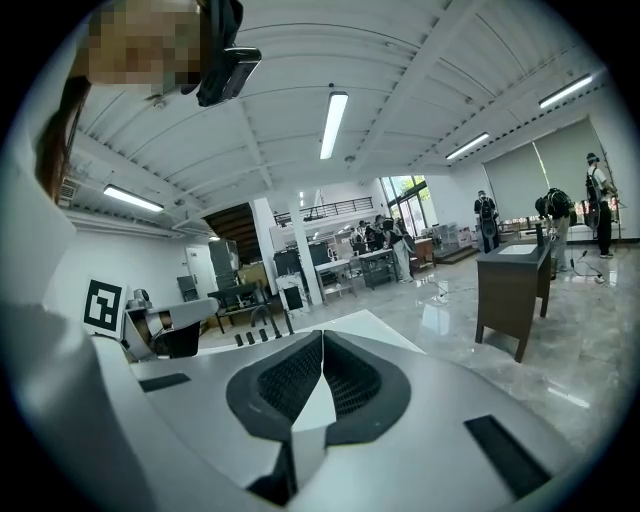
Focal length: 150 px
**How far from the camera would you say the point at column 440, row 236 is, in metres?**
About 4.432 metres.

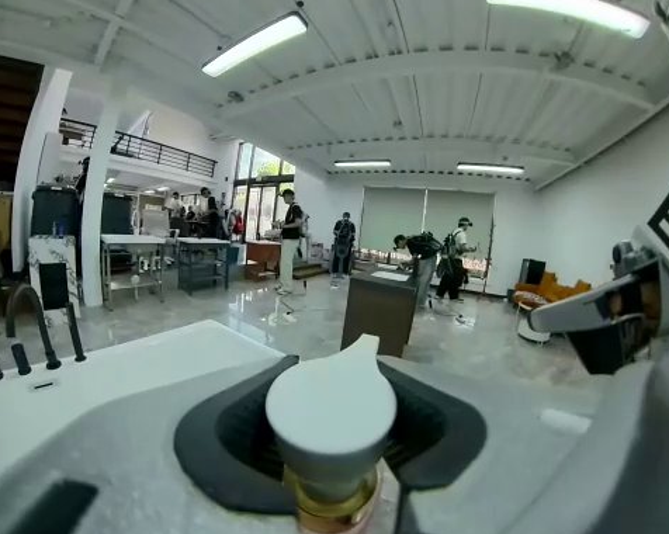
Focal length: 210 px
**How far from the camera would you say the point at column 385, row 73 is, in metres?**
About 1.587 metres.

